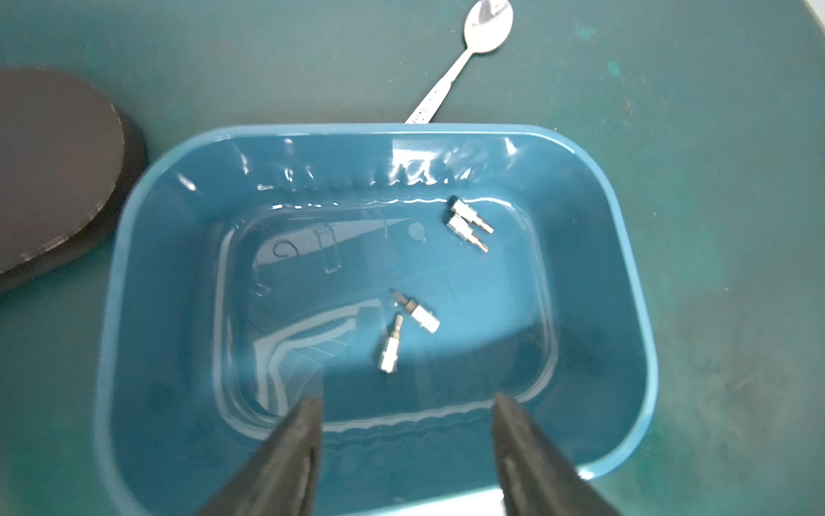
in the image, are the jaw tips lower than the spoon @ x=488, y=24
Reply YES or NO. YES.
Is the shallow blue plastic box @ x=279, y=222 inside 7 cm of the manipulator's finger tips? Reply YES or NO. NO
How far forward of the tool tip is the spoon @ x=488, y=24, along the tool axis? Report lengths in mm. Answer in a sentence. Only counting the approach direction, the spoon @ x=488, y=24 is forward of the fingertip plane by 226 mm.
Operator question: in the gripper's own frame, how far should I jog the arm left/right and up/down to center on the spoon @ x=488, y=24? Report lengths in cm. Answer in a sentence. To line the gripper up with the spoon @ x=488, y=24 in its own frame, it should move 6.5 cm to the right and 13.6 cm up.
